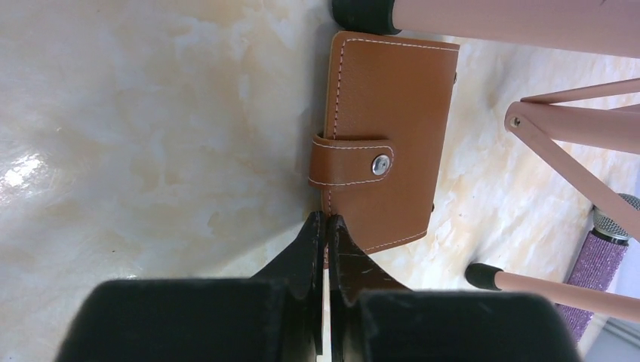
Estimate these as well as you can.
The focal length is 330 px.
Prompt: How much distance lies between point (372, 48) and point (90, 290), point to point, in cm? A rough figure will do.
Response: 14 cm.

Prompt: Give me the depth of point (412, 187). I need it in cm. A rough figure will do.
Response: 17 cm.

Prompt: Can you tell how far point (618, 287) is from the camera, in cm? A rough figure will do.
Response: 71 cm.

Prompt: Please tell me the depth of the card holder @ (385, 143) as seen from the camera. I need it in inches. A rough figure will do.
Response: 6 in.

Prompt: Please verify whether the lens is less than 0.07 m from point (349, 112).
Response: No.

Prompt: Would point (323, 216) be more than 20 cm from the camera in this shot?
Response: No.

